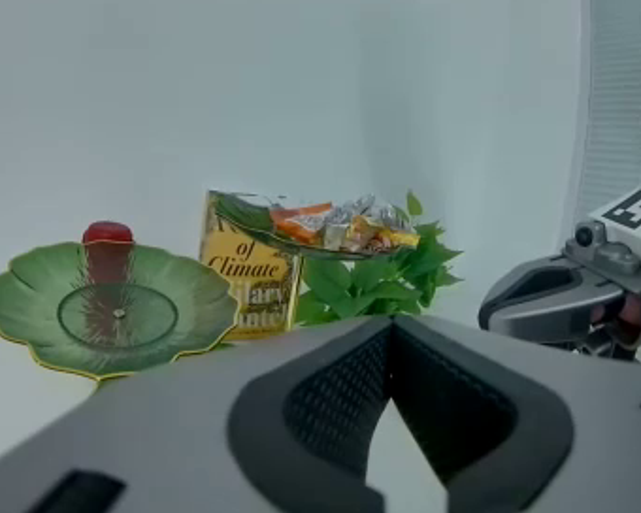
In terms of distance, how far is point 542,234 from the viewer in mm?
630

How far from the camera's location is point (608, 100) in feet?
1.387

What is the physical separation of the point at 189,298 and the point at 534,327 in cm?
28.5

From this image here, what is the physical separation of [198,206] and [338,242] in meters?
0.351

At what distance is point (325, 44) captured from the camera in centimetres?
45.9

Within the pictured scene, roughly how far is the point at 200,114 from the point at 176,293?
312mm

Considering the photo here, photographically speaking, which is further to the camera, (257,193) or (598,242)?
(257,193)

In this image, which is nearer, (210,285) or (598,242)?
(598,242)

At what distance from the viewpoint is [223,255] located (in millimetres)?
481

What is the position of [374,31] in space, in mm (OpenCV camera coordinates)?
(96, -479, 478)

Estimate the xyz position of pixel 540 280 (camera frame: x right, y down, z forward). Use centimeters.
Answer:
(18.3, 3.0, 20.2)

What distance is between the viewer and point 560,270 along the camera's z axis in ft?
0.628

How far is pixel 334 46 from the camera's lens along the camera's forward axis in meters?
0.466

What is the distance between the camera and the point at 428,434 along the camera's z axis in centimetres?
8.7

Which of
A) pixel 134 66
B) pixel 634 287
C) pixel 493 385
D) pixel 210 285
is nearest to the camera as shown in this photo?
pixel 493 385

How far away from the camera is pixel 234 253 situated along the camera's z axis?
489 millimetres

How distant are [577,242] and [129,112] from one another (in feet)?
2.007

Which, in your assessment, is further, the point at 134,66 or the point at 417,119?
the point at 417,119

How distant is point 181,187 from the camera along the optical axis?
462 millimetres

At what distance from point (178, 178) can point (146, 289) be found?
0.804 feet

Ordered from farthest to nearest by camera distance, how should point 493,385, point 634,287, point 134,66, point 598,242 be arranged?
1. point 134,66
2. point 598,242
3. point 634,287
4. point 493,385

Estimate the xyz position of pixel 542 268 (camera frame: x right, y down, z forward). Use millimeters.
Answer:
(187, 21, 203)

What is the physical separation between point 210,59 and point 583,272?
1.909 ft
